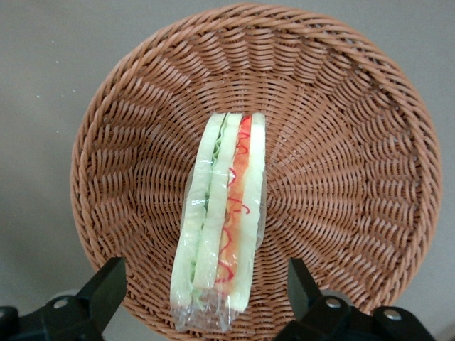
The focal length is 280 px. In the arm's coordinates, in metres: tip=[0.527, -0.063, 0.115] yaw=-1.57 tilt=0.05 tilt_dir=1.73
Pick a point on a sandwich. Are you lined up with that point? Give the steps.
Sandwich: at (221, 227)
Going straight down, the gripper lands at: (209, 262)
Gap right in the picture: about 0.007 m
Gap up in the picture: about 0.016 m
Picture right, in the arm's axes = (cos(yaw), sin(yaw)) = (cos(-1.57), sin(-1.57)) = (0.001, -1.000)
Picture up, in the arm's axes = (-sin(yaw), cos(yaw)) = (1.000, 0.001)
Move = gap right * picture right + gap up * picture up = 0.007 * (0.001, -1.000) + 0.016 * (1.000, 0.001) = (0.016, -0.007) m
Goal = tip + move = (0.527, -0.063) + (0.016, -0.007) = (0.543, -0.070) m
Length of the move = sqrt(0.016^2 + (-0.007)^2) = 0.017 m
Lined up (within 0.02 m)? 0.017 < 0.02, so yes
